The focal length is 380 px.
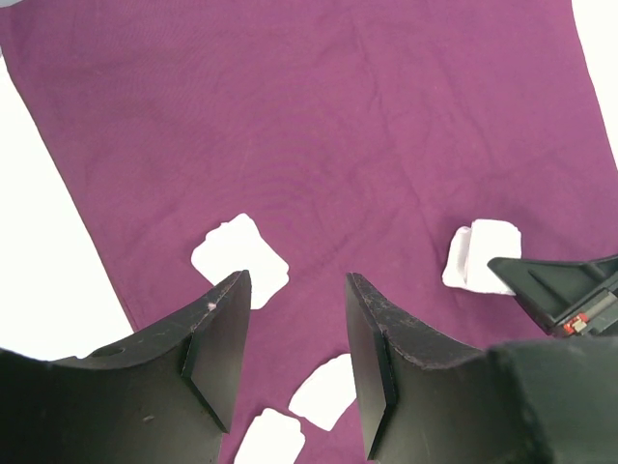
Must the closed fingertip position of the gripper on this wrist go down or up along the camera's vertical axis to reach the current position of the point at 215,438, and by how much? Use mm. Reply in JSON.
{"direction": "down", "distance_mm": 36}

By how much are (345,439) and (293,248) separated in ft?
0.644

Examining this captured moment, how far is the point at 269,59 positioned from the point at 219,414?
33.3 cm

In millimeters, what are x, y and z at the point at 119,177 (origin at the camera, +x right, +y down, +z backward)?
(-161, -50, -313)

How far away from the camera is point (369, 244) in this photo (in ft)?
1.258

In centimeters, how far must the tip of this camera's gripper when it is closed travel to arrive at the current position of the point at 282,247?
20.7

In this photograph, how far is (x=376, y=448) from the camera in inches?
3.45

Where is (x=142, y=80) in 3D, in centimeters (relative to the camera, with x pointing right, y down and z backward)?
(-14.5, -13.4, -32.0)

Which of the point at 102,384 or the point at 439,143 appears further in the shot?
the point at 439,143

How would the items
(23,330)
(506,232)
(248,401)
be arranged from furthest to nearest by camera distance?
1. (506,232)
2. (248,401)
3. (23,330)

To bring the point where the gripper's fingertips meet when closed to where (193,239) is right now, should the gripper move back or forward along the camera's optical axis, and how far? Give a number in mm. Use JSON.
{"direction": "forward", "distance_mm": 182}

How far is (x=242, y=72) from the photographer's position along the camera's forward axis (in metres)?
0.346

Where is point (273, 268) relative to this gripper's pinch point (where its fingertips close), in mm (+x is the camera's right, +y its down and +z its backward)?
(-29, 12, -200)

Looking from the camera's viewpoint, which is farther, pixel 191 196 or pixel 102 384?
pixel 191 196

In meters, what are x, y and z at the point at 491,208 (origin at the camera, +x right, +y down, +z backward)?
(0.207, -0.033, -0.431)

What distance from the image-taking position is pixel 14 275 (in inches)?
11.46

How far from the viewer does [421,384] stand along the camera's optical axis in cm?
4.8

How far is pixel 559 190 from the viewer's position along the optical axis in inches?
18.20

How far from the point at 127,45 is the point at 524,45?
1.430 ft

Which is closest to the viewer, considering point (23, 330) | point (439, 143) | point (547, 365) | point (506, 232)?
point (547, 365)

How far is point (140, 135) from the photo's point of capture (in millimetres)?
319

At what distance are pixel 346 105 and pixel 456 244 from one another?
0.188 metres

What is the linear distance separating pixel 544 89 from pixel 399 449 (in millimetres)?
517

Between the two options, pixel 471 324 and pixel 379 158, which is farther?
pixel 471 324

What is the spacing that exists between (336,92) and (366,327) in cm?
32.7

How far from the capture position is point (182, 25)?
0.330 m

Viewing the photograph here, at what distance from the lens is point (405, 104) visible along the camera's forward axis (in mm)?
398
